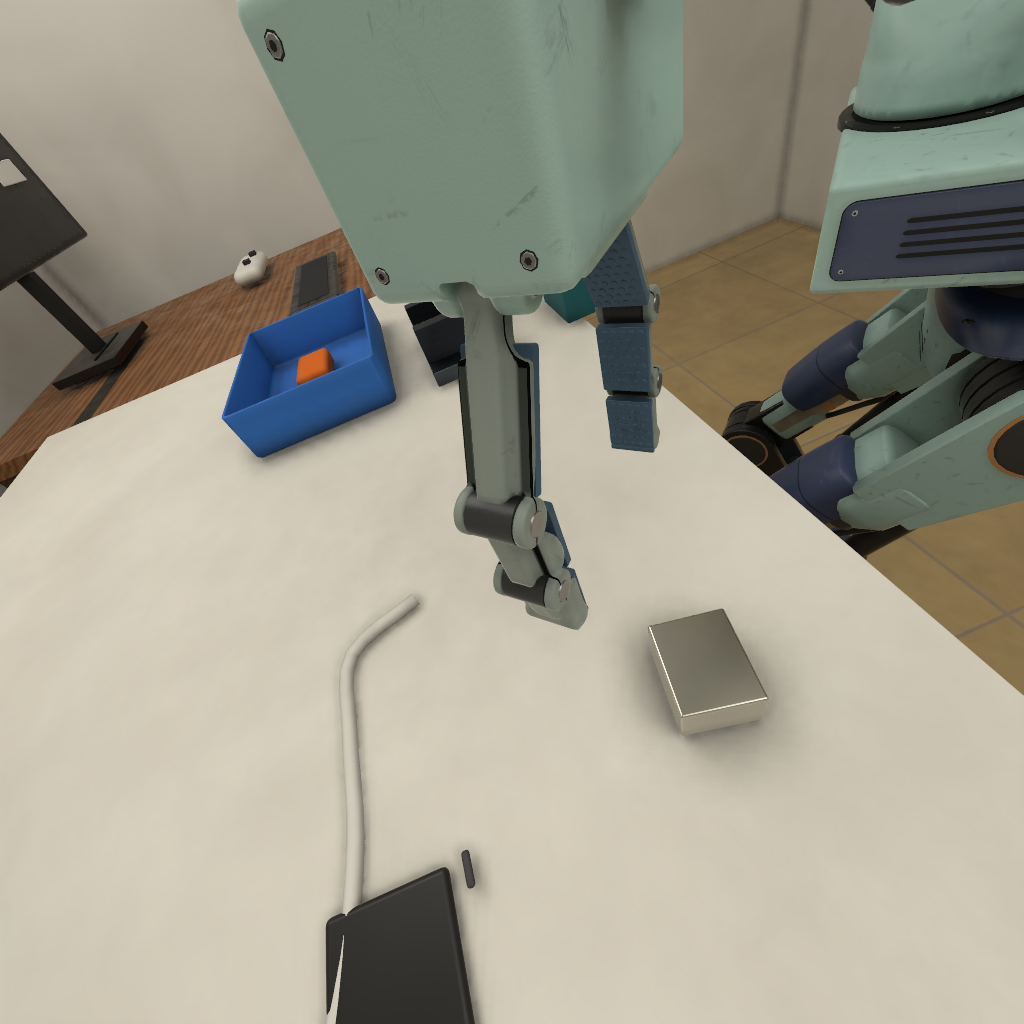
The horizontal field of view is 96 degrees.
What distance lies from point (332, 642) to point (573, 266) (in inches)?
15.45

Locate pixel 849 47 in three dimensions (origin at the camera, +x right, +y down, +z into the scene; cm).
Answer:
(127.2, -175.0, 171.2)

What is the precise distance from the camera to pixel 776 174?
2190 millimetres

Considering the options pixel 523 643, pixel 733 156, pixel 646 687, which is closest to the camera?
pixel 646 687

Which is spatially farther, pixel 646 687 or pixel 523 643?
pixel 523 643

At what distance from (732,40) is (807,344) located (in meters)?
1.292

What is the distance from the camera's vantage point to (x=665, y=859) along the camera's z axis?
246mm

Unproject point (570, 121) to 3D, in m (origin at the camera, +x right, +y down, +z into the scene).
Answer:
(0.010, -0.070, 0.081)

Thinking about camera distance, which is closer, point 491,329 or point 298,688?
point 491,329

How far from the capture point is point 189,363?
3.647 feet

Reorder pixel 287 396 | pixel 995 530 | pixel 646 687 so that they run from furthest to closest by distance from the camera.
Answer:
pixel 995 530 → pixel 287 396 → pixel 646 687

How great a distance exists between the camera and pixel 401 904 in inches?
10.19

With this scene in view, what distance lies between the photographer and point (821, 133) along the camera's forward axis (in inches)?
76.58

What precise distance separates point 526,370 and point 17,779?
1.934 ft

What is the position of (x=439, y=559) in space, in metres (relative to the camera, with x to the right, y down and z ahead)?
(-0.069, 0.045, 0.433)

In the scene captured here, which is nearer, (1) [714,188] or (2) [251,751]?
(2) [251,751]

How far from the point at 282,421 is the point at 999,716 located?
73.1 cm

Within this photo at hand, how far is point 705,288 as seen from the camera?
2069mm

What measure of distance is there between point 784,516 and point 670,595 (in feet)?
0.378

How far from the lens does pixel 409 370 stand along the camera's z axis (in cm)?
70.8

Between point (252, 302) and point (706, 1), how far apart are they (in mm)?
2005

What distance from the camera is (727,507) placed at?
1.255 ft

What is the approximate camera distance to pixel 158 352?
1249mm
